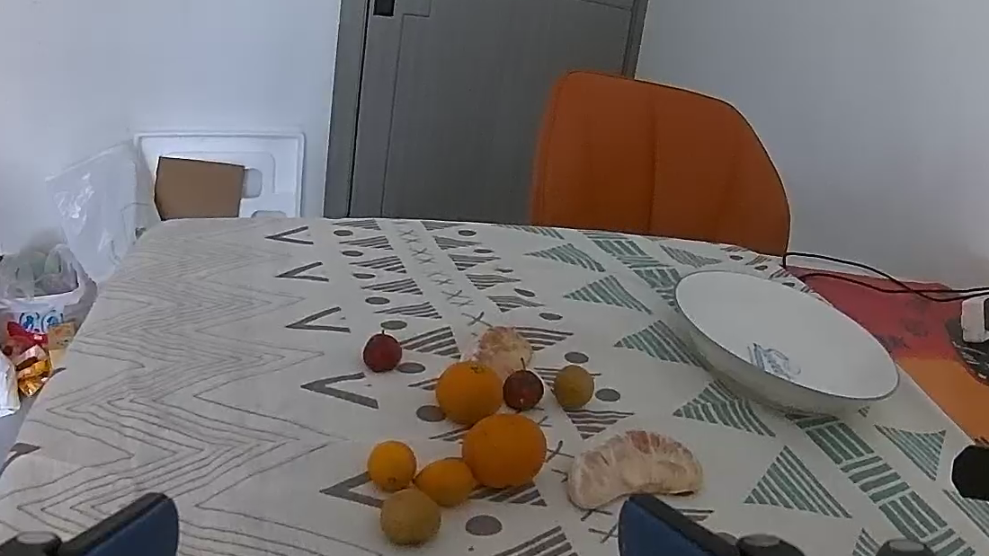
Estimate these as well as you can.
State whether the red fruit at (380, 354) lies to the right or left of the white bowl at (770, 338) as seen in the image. Left
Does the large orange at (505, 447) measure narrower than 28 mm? Nope
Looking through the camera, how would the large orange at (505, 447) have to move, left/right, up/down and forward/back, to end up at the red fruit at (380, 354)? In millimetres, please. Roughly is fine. Left by 65 mm, up by 45 mm and forward by 94 mm
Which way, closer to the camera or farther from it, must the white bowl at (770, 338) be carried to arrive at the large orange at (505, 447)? Closer
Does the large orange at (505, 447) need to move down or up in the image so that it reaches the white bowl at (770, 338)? Up
